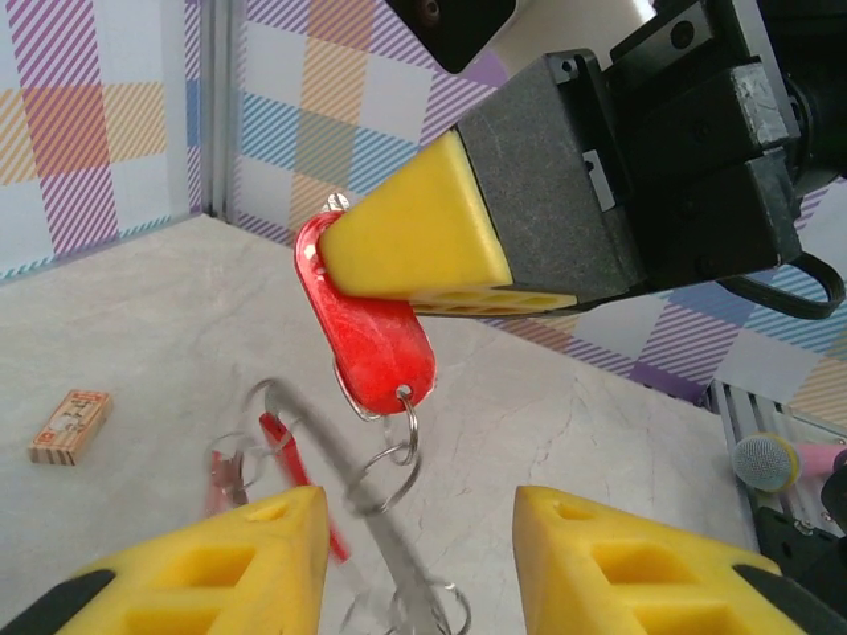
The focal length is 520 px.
<question>How far sideways must you move the gripper to be aligned with the key @ x=375, y=338?</question>
<answer>Left by 1 cm.</answer>
<question>The key @ x=375, y=338: still ahead of the fingertips after they advance 1 cm in the direction they face?
[A] Yes [B] No</question>
<answer>A</answer>
